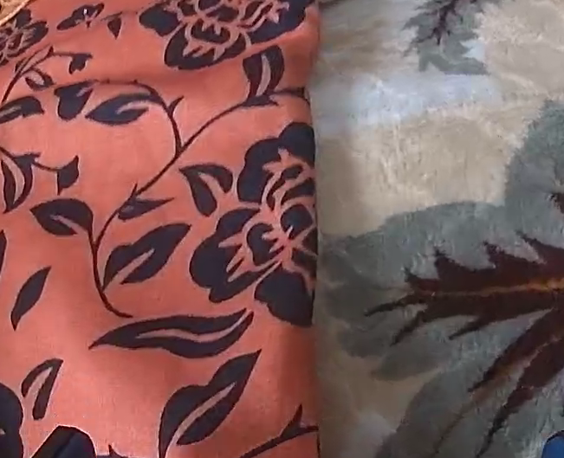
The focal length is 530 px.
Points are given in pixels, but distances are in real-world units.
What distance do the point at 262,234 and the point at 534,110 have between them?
10.5 cm

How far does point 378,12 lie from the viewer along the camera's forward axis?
0.720 feet

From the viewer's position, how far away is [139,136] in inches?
7.23

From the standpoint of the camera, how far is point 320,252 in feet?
0.53

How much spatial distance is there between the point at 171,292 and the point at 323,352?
0.05m

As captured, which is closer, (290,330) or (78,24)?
(290,330)

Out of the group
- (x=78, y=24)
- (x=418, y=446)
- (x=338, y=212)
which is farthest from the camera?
(x=78, y=24)

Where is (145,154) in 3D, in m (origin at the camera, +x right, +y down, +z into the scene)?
(-0.048, -0.026, 0.182)

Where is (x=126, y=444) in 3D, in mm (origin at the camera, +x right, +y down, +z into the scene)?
(-43, 57, 131)

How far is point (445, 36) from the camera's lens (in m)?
0.20

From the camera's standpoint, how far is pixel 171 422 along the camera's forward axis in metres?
0.13

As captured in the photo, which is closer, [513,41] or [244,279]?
[244,279]

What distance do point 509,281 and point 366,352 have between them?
4.7 centimetres

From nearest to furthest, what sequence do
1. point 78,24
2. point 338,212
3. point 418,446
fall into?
point 418,446 → point 338,212 → point 78,24

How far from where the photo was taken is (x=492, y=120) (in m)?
0.17

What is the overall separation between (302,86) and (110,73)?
86mm

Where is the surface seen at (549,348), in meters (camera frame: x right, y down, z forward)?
(0.075, 0.032, 0.132)

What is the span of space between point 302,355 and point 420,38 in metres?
0.14

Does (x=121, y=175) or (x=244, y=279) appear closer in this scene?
(x=244, y=279)

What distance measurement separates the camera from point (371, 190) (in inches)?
6.63

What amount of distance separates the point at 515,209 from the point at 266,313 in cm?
8.3

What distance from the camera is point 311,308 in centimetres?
14.0

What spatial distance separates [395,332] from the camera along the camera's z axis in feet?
0.47
